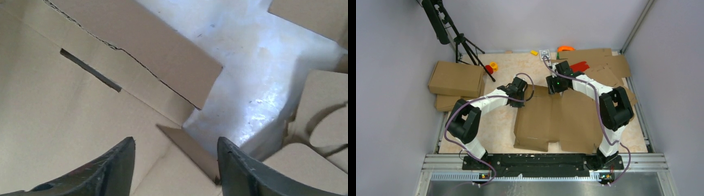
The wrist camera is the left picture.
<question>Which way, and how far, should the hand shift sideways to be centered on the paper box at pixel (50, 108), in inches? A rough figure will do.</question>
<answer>5 left</answer>
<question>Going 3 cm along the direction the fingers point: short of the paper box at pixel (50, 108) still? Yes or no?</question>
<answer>Yes</answer>
